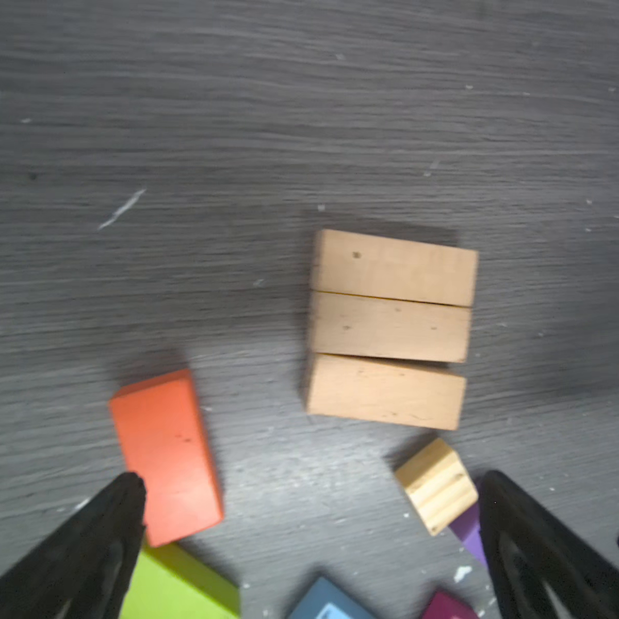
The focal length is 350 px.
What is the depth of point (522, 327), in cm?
18.7
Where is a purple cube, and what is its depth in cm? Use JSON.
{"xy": [465, 525], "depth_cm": 17.3}
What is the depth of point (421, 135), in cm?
16.7
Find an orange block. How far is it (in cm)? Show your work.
Position in the image: (155, 407)
Edge pixels: (147, 380), (189, 535)
Size in the image = sqrt((189 - 147)**2 + (535 - 380)**2) = 161 px
Real size ~ 6.1 cm
Depth = focal length * real size / size in the image = 350 * 6.1 / 161 = 13.3 cm
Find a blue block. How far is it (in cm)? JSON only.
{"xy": [327, 596], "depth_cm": 16.1}
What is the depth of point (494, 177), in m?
0.177
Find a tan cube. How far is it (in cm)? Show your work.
Position in the image: (434, 478)
Edge pixels: (411, 502), (465, 468)
Size in the image = sqrt((465 - 411)**2 + (502 - 468)**2) = 64 px
Real size ~ 3.0 cm
Depth = focal length * real size / size in the image = 350 * 3.0 / 64 = 16.4 cm
